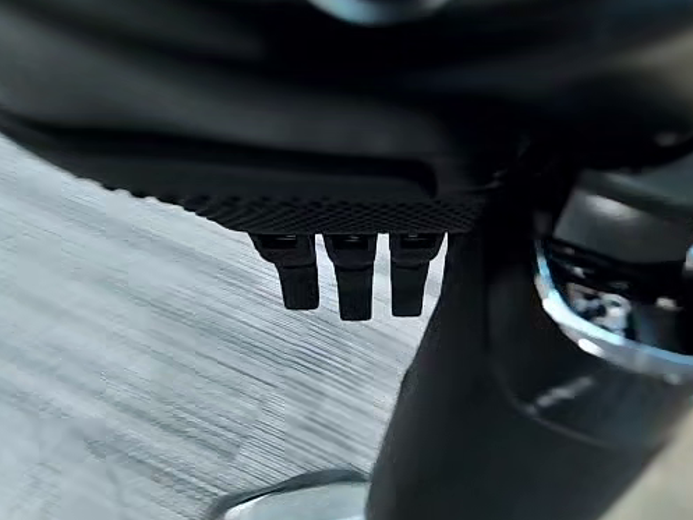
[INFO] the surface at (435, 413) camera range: 0.07 m
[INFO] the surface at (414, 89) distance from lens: 0.05 m
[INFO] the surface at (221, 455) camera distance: 0.59 m
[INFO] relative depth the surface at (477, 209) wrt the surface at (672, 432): 0.02 m
